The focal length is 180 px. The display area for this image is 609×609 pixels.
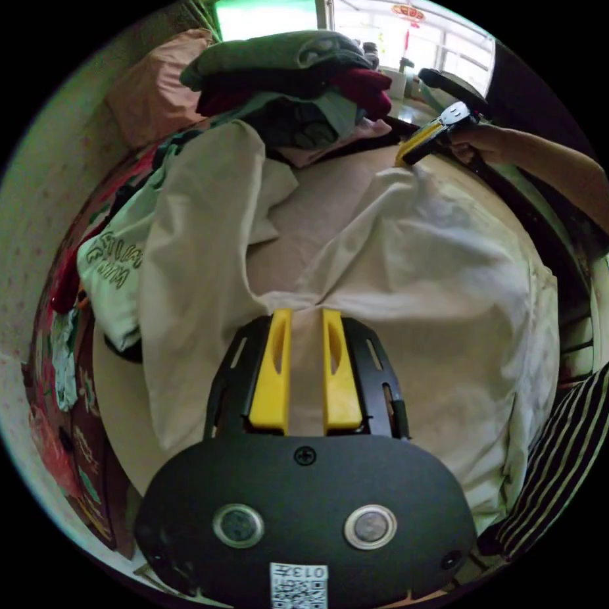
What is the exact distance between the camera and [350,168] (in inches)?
11.69

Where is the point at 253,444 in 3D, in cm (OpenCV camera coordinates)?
(-1.6, 4.3, 4.6)

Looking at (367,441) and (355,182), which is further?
(355,182)

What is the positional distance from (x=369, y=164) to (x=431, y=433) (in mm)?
463

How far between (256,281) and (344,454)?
8.51 inches

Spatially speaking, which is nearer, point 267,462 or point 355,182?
point 267,462

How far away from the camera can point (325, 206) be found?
26.4 centimetres

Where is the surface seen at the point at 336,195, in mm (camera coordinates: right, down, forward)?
(51, -178, 271)

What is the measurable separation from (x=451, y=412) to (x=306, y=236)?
0.980ft

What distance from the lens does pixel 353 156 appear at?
312mm

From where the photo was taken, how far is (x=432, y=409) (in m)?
0.161

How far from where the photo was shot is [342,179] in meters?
0.286

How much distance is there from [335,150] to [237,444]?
458mm

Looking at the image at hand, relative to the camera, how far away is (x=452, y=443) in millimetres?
142

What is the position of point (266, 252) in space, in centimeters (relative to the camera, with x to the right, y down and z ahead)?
(-5.2, -7.2, 24.5)

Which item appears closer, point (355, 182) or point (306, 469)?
point (306, 469)

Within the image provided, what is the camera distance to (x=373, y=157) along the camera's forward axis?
1.016 ft

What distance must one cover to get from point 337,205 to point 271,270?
148mm

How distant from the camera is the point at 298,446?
0.045 meters

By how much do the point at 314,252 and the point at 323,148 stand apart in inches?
8.06

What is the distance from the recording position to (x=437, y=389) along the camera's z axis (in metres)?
0.168
